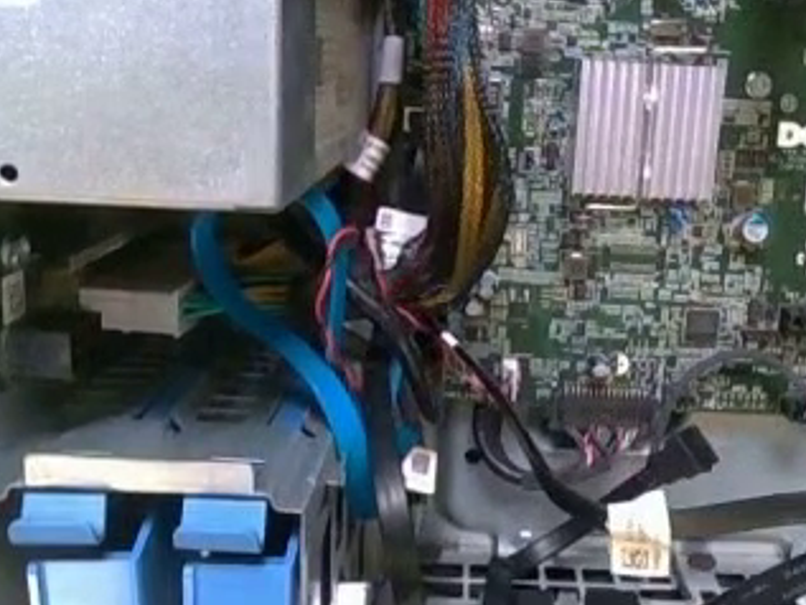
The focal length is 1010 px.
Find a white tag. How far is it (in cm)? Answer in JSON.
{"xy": [636, 524], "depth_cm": 22.8}
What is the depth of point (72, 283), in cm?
22.4
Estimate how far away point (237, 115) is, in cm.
16.7
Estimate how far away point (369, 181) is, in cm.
30.6
